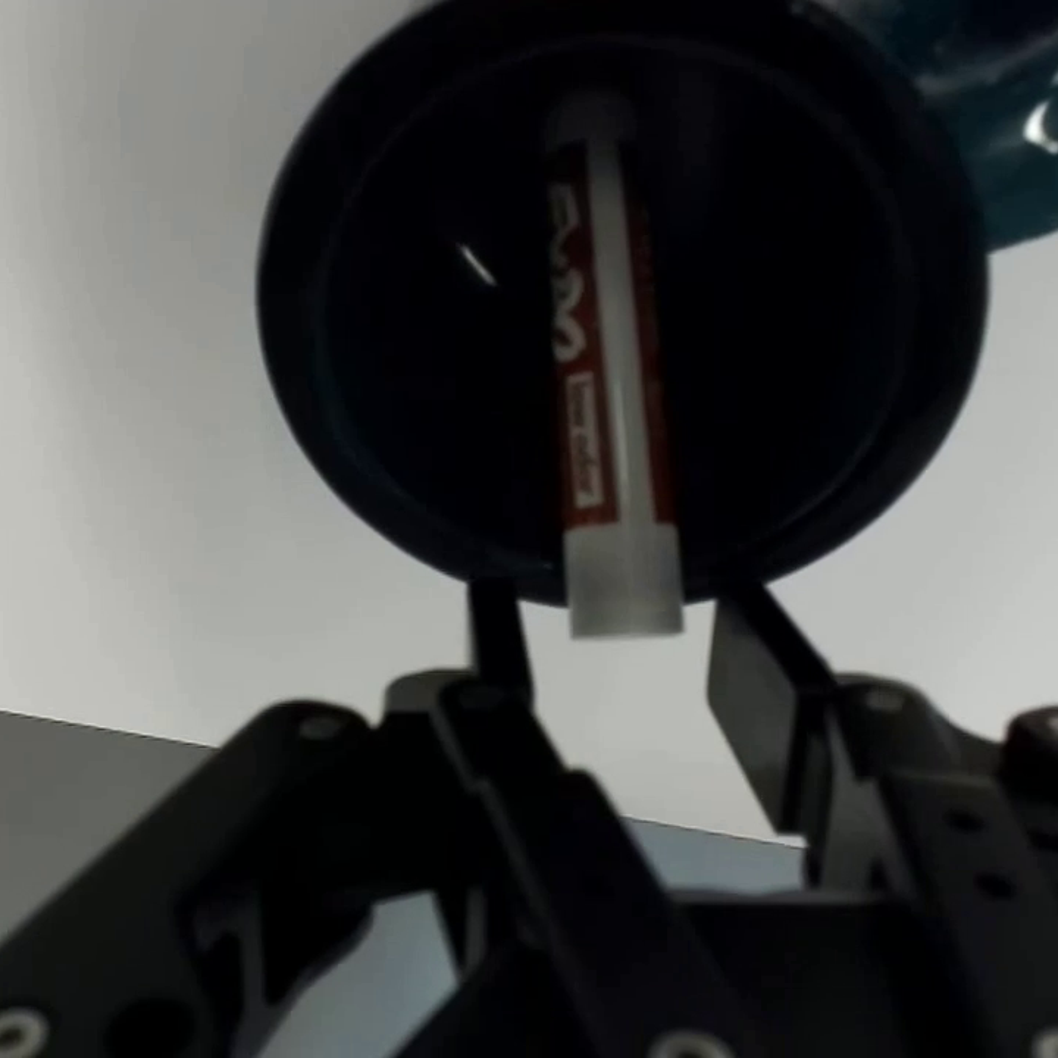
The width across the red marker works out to 1.6 centimeters.
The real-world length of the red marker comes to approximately 8.9 centimeters.
